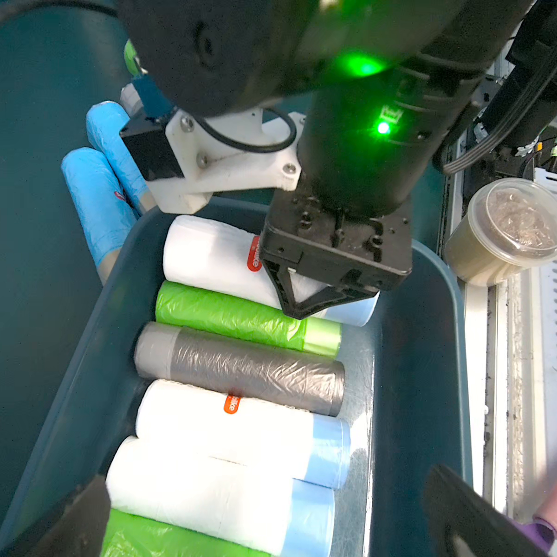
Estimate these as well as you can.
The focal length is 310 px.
### Across and up/down, how far is the white roll at (271, 513) from where the TCP is pointing? Use centimetres.
0.7 cm to the right / 11.0 cm down

### I need the approach-axis distance from the fingertips to the dark grey roll at (191, 356). Use centimetres.
12.5 cm

### What advance is still needed to bring the fingertips level with the green roll at (188, 306)? Use centimetres.
15.5 cm

### How far should I advance the hand so its fingertips are level with the white roll at (271, 513)? Use centimetres.
5.3 cm

### From the wrist camera, does the green roll at (188, 306) show up left or right of the gripper?
Left

